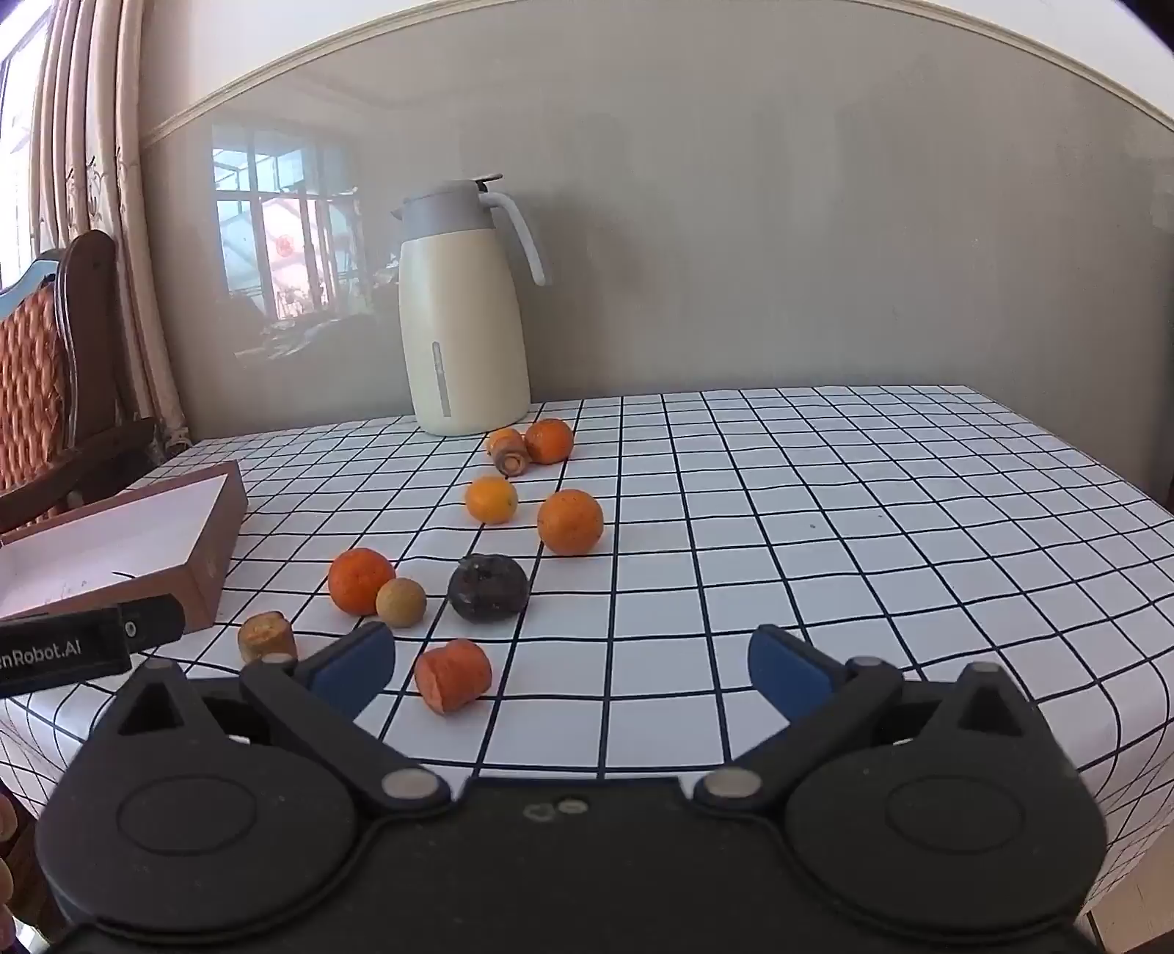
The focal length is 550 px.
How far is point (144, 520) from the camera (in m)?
0.415
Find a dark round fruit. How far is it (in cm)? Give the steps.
Location: (486, 588)
Opposite edges: (447, 588), (528, 588)
Apparent size = 528 − 447 = 81 px
Actual size ≈ 4.3 cm
Distance = focal length × actual size ÷ apparent size = 550 × 4.3 ÷ 81 = 29.2 cm
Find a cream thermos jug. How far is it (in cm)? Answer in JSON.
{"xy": [458, 299], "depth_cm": 52.2}
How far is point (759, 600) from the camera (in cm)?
27.2
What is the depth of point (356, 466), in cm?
53.2
